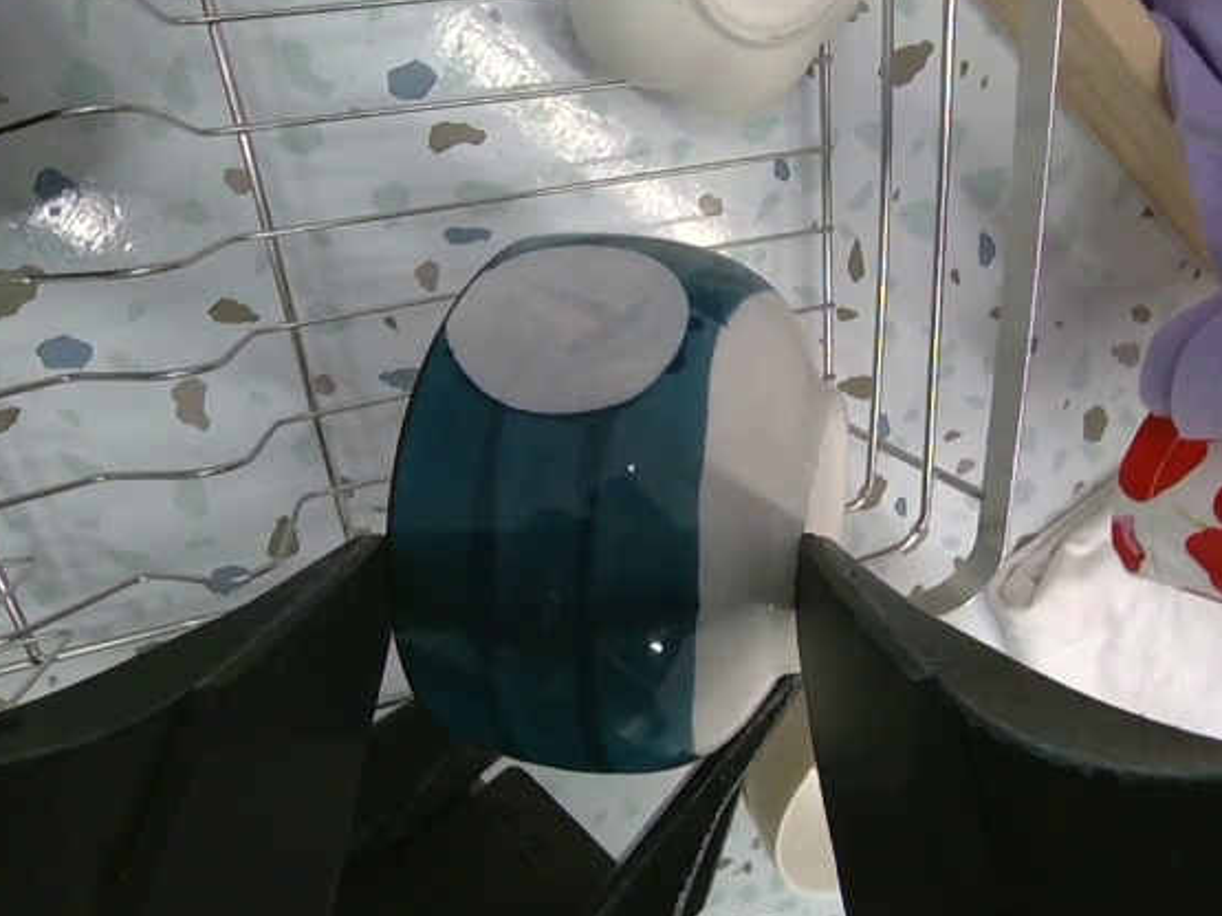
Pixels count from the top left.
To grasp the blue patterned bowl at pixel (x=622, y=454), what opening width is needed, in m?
0.069 m

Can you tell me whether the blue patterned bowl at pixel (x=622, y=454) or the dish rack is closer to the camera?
The blue patterned bowl

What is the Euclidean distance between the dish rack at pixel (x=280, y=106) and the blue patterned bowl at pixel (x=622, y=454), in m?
0.205 m

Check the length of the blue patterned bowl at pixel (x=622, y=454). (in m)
0.098 m

